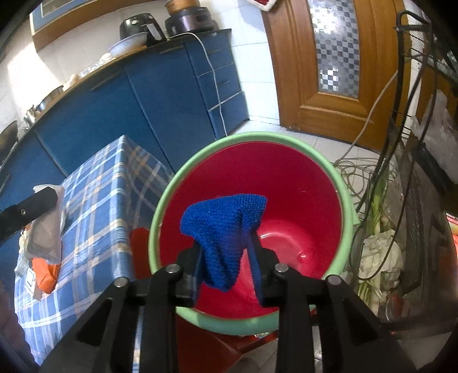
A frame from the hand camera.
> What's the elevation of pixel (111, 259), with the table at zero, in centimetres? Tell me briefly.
Measured up from the table, pixel (111, 259) is at 0 centimeters.
